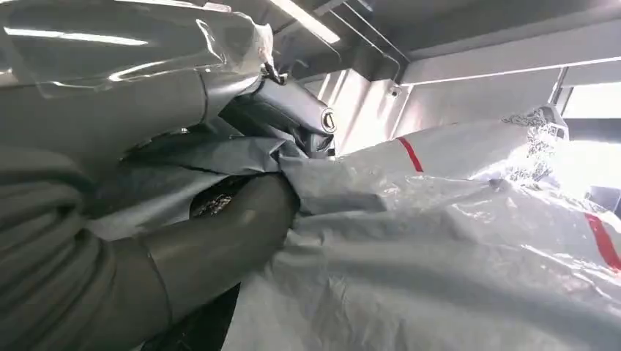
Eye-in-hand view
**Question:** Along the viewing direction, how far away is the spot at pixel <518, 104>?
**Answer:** About 3.135 metres

